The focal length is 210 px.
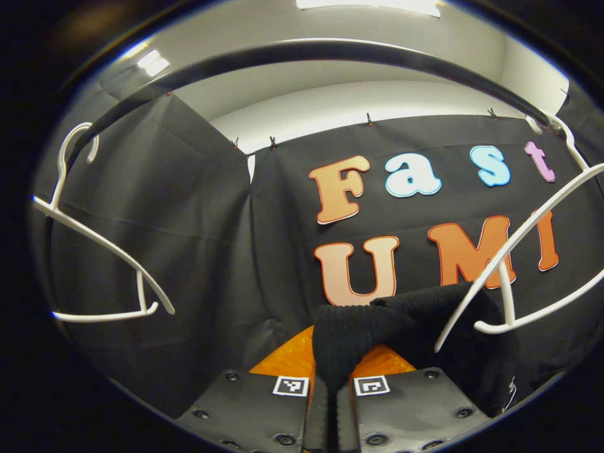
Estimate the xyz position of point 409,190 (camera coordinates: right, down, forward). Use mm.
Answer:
(429, -169, 713)

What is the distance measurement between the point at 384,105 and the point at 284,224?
3.997ft

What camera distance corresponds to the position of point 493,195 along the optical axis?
1.699ft

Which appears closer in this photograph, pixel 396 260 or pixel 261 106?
pixel 396 260

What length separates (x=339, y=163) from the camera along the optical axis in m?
0.891

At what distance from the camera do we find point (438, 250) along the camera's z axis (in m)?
0.602

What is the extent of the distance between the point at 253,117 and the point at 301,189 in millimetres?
1185

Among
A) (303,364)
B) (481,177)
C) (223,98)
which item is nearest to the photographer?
(303,364)

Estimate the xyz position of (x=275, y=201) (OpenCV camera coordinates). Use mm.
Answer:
(-131, -142, 981)

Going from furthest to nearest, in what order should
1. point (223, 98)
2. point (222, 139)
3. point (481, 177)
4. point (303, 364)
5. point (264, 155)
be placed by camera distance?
point (223, 98), point (264, 155), point (222, 139), point (481, 177), point (303, 364)

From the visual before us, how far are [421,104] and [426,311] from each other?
61.95 inches

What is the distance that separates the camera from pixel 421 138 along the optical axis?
738 mm

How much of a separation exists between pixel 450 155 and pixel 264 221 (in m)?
0.932

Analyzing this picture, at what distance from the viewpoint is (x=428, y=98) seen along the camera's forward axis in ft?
3.233

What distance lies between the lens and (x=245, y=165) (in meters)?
1.095

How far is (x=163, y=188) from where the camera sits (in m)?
0.564

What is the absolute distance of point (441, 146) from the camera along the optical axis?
0.683 metres

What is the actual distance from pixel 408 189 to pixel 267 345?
0.957 metres

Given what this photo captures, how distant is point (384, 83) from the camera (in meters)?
1.273

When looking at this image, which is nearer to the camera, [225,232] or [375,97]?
[225,232]

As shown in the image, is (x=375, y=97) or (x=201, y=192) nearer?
(x=201, y=192)

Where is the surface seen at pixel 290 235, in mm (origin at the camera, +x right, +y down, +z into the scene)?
(-51, 47, 919)

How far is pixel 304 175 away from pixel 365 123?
0.467 meters
